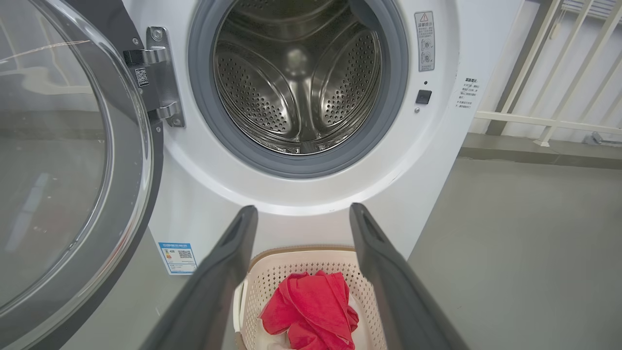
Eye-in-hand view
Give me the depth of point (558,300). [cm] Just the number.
58.8
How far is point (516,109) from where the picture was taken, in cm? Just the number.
139.5
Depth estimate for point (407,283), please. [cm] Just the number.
6.2
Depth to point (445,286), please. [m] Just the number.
0.605
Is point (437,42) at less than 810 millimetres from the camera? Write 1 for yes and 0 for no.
1
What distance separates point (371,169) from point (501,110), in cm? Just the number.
144.8
